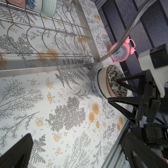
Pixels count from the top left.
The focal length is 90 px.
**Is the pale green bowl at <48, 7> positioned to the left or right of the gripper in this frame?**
left

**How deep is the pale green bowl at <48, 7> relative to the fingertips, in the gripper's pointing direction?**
23.1 centimetres

